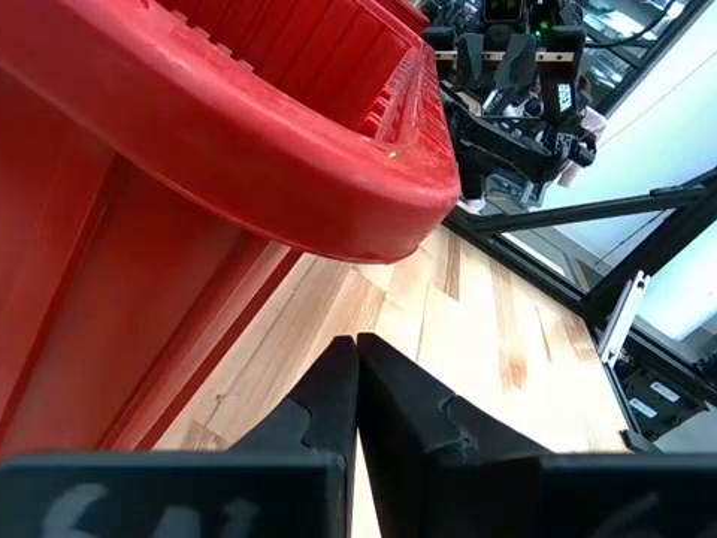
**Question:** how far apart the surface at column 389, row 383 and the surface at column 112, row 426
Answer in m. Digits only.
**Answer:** 0.110

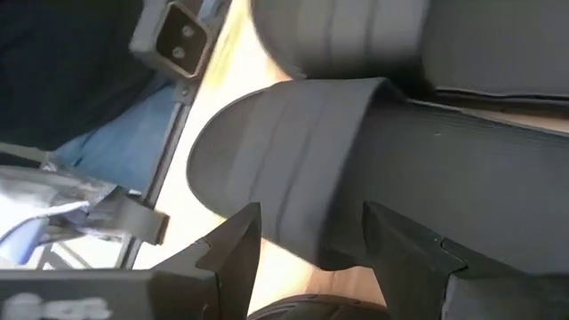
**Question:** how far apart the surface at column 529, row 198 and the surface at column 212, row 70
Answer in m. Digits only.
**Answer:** 0.225

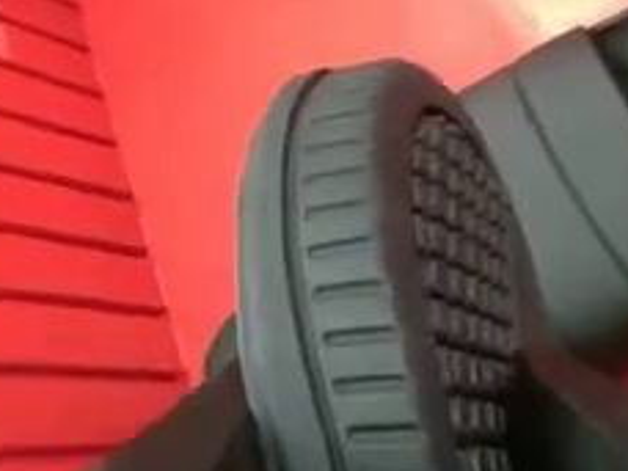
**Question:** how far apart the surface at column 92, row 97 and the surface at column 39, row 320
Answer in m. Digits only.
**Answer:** 0.151

